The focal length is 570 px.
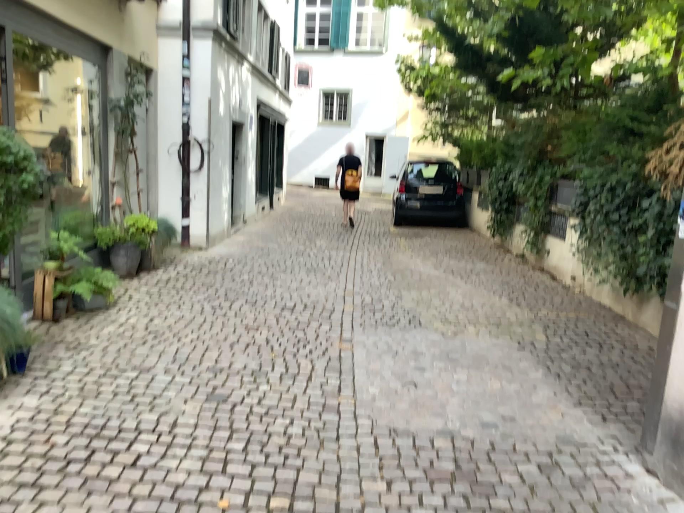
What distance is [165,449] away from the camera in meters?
2.68

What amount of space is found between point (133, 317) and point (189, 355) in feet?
3.24

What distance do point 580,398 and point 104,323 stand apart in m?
3.49

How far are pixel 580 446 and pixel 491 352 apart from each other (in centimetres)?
147

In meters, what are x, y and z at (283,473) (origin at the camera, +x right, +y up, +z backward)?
(-0.24, -0.98, -2.57)

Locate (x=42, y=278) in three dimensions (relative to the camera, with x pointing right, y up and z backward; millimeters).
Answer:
(-2246, -161, -4332)

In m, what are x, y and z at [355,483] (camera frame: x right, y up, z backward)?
(0.08, -1.01, -2.52)

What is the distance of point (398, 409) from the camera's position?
3.32 meters

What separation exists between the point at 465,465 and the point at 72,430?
75.7 inches

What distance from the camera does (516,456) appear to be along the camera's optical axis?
2828 mm

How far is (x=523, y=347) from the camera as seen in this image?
457 cm

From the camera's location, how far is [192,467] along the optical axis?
2.55 meters

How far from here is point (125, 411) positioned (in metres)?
3.02

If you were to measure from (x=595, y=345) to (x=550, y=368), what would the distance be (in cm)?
92

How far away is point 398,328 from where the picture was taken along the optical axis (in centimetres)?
490

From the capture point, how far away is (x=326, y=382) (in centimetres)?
365

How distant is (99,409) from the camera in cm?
302
